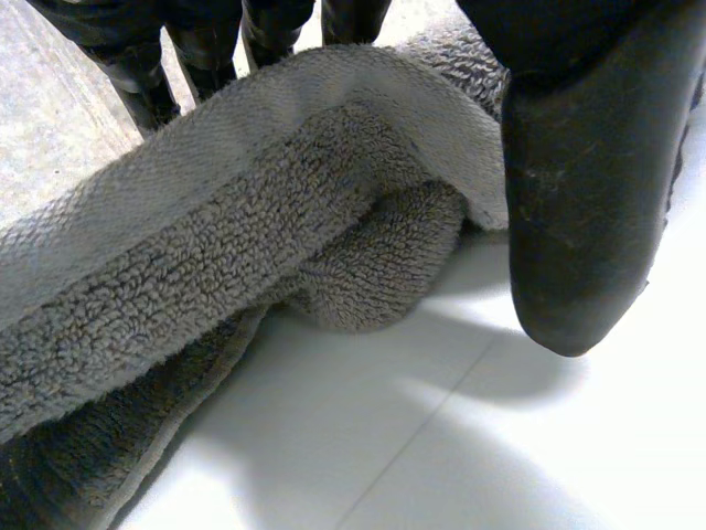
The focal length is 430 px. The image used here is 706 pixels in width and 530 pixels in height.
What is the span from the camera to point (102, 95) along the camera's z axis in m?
0.51

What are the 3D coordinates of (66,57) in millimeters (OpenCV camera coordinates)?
(-325, -238, 485)

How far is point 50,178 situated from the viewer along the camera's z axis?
49.3 centimetres

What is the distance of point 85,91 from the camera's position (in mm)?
500

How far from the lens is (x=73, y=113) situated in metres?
0.50

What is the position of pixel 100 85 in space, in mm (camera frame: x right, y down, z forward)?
(-300, -217, 508)

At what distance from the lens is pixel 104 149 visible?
52.1 cm

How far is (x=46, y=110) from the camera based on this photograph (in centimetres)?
48.1

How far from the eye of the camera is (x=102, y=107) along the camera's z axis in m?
0.51

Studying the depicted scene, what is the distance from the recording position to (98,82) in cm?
50.6

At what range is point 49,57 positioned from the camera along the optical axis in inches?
18.71
